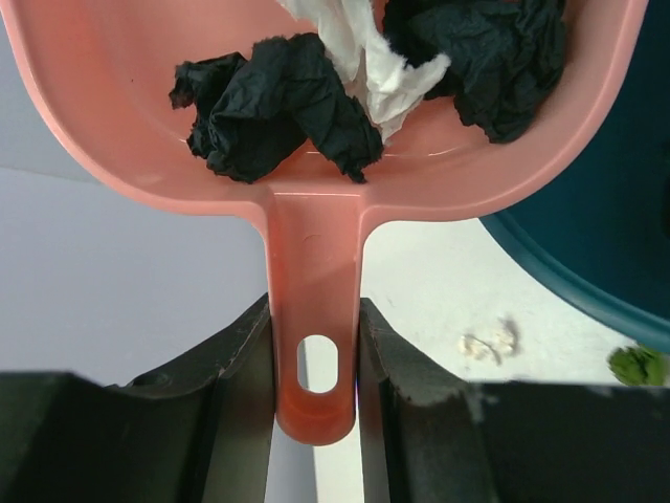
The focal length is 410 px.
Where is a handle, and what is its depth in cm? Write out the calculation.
Position in the image: (315, 233)
Opposite edges: (272, 319), (357, 319)
Span in pixels = 357 - 272 = 85 px
Real span ≈ 2.4 cm
Depth = focal length × real span / span in pixels = 410 × 2.4 / 85 = 11.6 cm
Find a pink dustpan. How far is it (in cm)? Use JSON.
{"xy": [96, 60], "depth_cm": 11.0}
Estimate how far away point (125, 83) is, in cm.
11.7
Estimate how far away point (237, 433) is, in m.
0.08
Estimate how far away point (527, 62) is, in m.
0.10
